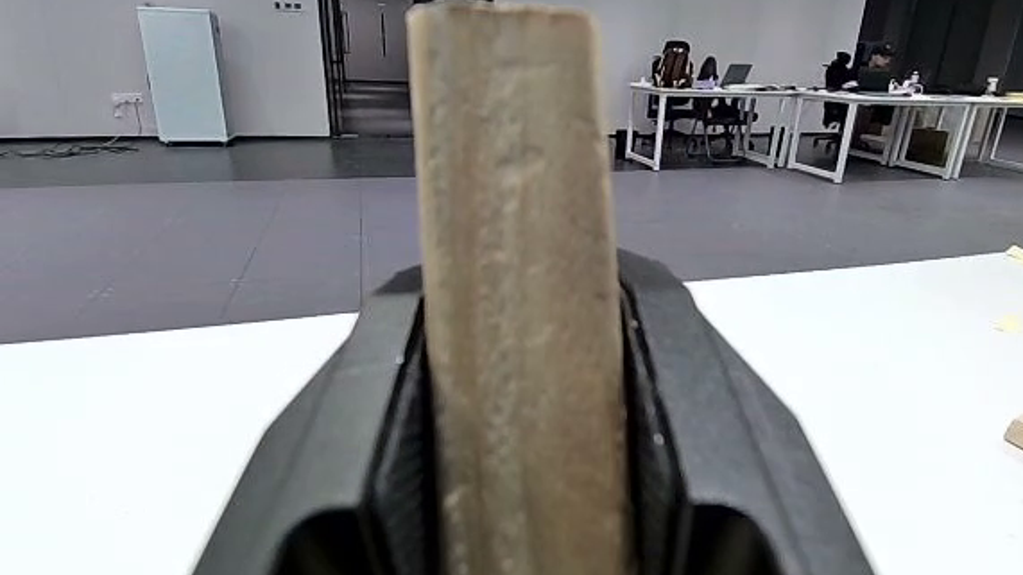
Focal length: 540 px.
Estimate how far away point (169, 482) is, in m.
0.296
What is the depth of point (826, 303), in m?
0.570
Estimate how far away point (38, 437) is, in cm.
31.9
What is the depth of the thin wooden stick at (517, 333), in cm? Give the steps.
Physical size ≈ 2.3 cm
Edges: (429, 339), (618, 327)
Size in pixels = √((618 − 429)² + (339 − 327)²) = 189 px
Distance = focal length × physical size / size in pixels = 540 × 2.3 / 189 = 6.6 cm
